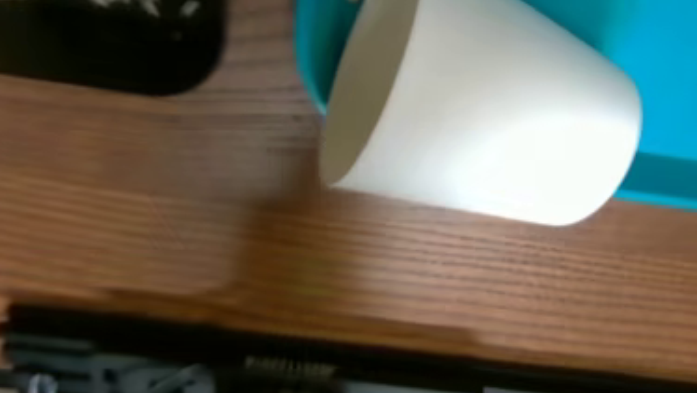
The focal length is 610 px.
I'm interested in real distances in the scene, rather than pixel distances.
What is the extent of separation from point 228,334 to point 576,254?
7.24 inches

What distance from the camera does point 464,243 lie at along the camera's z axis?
0.277 meters

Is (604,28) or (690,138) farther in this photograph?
(690,138)

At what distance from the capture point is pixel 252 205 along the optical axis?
27.4 centimetres

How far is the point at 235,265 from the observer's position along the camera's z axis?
0.296m

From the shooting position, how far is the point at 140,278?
30.7 centimetres

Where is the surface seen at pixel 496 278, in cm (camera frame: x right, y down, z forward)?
(7.2, 4.0, 28.7)

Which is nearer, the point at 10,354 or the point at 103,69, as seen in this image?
the point at 103,69

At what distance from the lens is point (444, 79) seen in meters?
0.153

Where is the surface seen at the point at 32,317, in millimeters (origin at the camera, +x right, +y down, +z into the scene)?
(-165, 64, 325)

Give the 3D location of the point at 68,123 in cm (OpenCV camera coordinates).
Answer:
(-11.5, -2.9, 25.8)

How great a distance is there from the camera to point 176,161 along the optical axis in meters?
0.264

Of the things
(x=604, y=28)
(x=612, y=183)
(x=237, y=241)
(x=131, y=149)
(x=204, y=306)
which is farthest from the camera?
(x=204, y=306)

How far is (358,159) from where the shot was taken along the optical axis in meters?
0.160

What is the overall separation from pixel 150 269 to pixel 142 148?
0.230 ft

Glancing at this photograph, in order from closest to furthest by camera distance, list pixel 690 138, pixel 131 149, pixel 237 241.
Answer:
1. pixel 690 138
2. pixel 131 149
3. pixel 237 241

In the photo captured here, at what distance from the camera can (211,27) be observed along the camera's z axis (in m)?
0.222

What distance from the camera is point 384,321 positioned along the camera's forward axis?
311mm

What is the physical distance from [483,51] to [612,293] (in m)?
0.182

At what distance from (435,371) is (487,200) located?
0.164 m

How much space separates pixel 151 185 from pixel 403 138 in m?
0.153

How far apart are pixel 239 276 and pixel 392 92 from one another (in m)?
0.176

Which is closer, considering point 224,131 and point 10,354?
point 224,131
